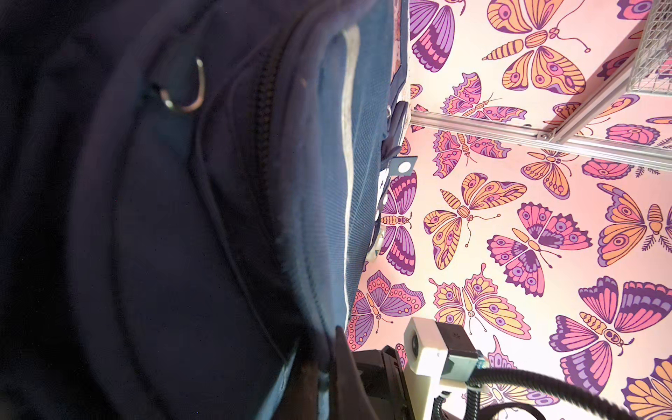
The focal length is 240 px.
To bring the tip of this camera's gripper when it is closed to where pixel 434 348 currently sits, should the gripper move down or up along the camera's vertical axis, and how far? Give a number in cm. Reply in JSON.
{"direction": "down", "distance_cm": 5.1}

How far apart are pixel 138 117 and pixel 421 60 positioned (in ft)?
2.339

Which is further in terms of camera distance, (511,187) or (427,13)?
(511,187)

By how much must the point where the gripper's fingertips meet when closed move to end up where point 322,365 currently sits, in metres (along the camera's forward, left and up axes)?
(-0.020, -0.001, 0.004)

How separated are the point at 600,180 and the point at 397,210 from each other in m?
0.525

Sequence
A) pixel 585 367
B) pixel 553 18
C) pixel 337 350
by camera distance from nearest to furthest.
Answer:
1. pixel 337 350
2. pixel 553 18
3. pixel 585 367

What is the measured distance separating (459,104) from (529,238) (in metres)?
0.413

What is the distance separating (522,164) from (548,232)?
0.193m

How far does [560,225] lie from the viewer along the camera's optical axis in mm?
641

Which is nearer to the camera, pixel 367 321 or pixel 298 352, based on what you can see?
pixel 298 352

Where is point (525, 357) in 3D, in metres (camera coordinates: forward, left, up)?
(0.610, -0.526, -0.370)

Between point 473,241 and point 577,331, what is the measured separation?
29.1cm

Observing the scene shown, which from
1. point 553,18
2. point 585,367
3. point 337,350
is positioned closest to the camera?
point 337,350

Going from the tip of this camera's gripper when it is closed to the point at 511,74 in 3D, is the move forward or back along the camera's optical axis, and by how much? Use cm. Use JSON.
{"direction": "forward", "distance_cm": 46.0}

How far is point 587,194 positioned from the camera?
2.084 ft

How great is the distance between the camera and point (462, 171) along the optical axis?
75.7cm

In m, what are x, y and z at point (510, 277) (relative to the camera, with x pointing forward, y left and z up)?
(0.656, -0.524, -0.189)

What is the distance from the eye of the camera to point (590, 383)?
56.1 cm

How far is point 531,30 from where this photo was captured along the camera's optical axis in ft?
1.492

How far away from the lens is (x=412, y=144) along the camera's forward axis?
0.834m

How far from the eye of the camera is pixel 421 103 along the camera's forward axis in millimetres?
769

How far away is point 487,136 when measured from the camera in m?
0.745

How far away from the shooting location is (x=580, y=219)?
0.630 meters

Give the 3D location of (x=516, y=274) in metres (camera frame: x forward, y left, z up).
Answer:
(0.652, -0.536, -0.181)

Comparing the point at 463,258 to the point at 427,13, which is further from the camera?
the point at 463,258

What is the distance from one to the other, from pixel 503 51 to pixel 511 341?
0.672 m

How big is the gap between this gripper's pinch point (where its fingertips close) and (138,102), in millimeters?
93
